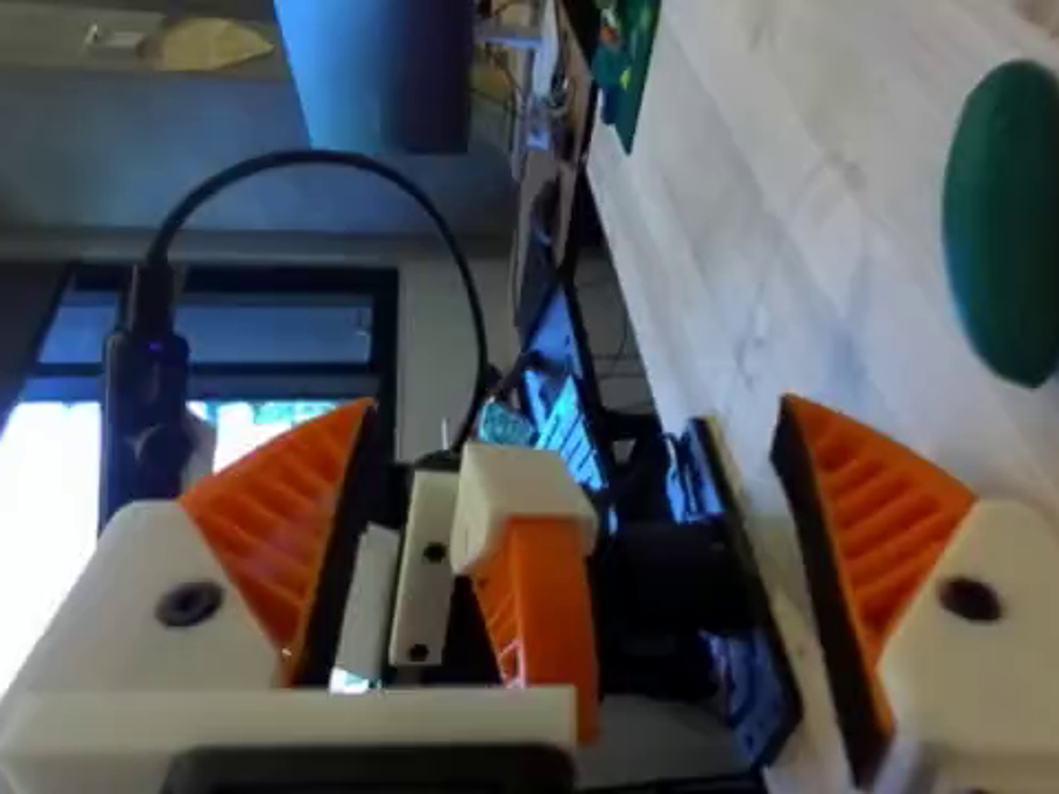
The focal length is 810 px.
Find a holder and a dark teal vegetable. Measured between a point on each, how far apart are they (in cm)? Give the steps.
Holder: pixel (510, 506), depth ≈ 22.2 cm
Dark teal vegetable: pixel (1015, 221), depth ≈ 22.6 cm
Gap in the image plane ≈ 16.3 cm
Depth gap = 22.6 − 22.2 = 0.4 cm
Total distance = √(gap in the image plane² + depth gap²) = √(16.3² + 0.4²) = 16.3 cm
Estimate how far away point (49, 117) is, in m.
3.063
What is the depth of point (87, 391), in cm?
320.1
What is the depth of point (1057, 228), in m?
0.225
